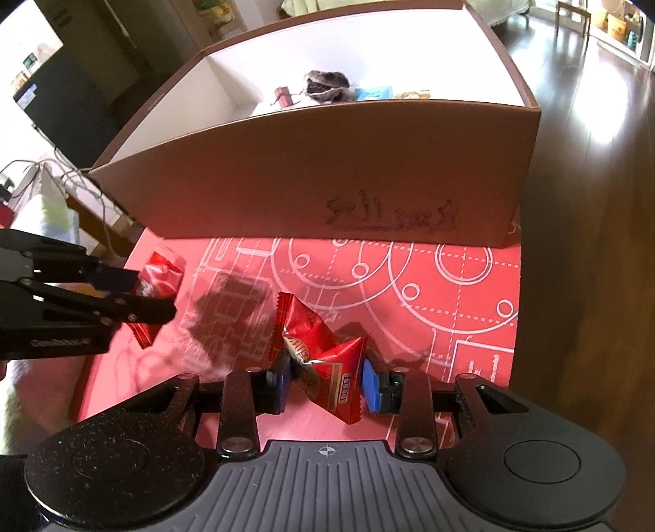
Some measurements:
I'd like to know the distance between the point at (195,221) and the point at (513,148).
Options: 56.8 centimetres | 25.0 centimetres | 37.7 centimetres
=> 25.0 centimetres
How far off is the point at (474,260) from the point at (471,210)?
Options: 8.9 centimetres | 4.4 centimetres | 2.2 centimetres | 17.9 centimetres
=> 4.4 centimetres
How far is the point at (195,221) from me, looking through this camera?
Options: 25.5 centimetres | 14.9 centimetres
=> 25.5 centimetres
Range to the point at (330,420)?
Options: 11.3 centimetres | 17.9 centimetres | 28.3 centimetres
=> 17.9 centimetres
What is the true 3D distance from the point at (330,420) to the point at (561,201)?
Options: 66.6 centimetres | 121.3 centimetres
=> 121.3 centimetres
What's the distance to the point at (561,201) from the camera position?
Options: 89.4 centimetres | 171.3 centimetres | 46.6 centimetres | 24.3 centimetres
=> 89.4 centimetres
